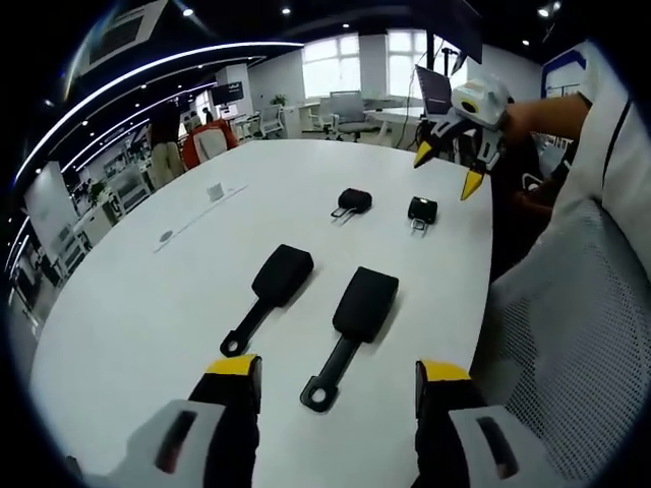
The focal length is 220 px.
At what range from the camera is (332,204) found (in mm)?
396

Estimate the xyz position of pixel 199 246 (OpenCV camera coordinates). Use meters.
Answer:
(-0.247, -0.025, 0.337)

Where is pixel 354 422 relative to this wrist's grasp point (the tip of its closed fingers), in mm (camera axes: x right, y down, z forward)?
(13, 82, 33)

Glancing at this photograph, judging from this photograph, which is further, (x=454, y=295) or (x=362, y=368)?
(x=454, y=295)

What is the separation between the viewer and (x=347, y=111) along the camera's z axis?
2.39m

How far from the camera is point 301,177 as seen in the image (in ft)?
1.66

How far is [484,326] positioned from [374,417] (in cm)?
18.0

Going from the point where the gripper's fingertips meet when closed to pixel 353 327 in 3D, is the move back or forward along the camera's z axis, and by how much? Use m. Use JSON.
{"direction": "forward", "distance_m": 0.076}

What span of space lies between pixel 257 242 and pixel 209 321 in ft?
0.49

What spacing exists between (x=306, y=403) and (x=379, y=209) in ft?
1.06

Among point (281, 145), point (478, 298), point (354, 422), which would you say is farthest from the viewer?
point (281, 145)

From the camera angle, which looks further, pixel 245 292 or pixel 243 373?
pixel 245 292

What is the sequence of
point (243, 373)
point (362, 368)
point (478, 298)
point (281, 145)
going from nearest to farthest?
1. point (243, 373)
2. point (362, 368)
3. point (478, 298)
4. point (281, 145)

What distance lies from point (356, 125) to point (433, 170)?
2230 millimetres

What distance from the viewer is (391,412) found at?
5.99 inches

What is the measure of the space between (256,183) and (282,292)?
0.39 meters

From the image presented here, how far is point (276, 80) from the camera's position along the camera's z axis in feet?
12.11

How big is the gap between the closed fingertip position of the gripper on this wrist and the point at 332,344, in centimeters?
9.5

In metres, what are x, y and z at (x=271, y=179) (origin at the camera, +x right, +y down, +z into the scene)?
(-0.168, -0.210, 0.518)

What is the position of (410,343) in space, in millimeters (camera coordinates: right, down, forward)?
(76, 85, 200)

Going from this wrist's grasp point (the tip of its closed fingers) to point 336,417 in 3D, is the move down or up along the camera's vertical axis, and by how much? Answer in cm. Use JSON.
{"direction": "down", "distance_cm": 7.9}

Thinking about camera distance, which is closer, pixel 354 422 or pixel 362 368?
pixel 354 422

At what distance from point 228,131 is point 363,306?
6.504ft

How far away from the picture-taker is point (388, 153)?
2.091ft

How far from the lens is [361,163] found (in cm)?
55.9

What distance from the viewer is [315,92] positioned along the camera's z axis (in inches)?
149.85

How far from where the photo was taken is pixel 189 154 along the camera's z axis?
1.32m
